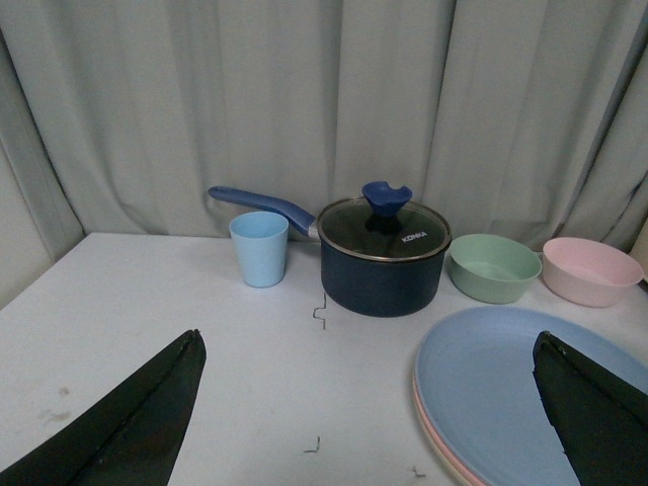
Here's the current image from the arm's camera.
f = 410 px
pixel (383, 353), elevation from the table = 0.0 centimetres
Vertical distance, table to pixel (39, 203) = 9.2 centimetres
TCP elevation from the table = 26.2 centimetres
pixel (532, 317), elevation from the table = 3.4 centimetres
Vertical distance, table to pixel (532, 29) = 31.5 centimetres
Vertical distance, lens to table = 33.2 centimetres
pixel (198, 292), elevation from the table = 0.0 centimetres
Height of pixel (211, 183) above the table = 10.6 centimetres
